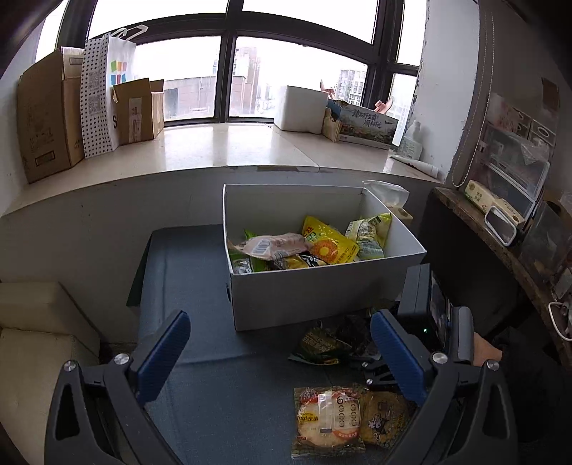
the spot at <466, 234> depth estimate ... 90.4 cm
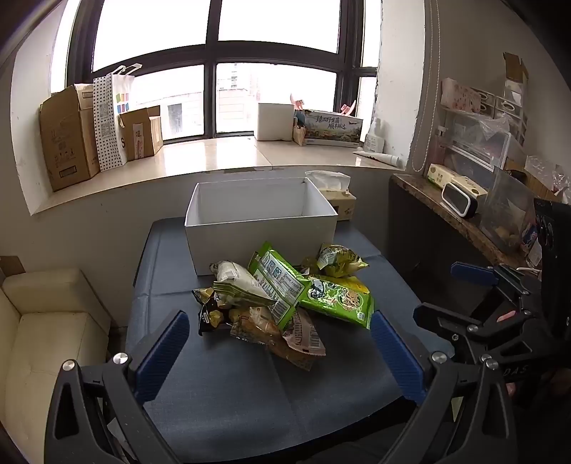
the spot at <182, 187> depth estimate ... 56.0 cm
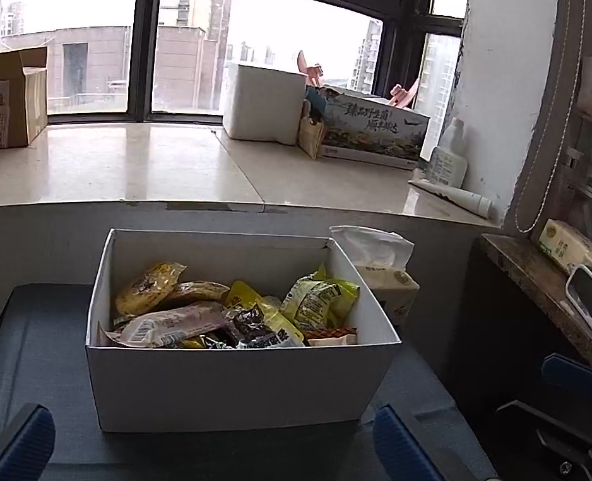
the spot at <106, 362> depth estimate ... 27.1 cm
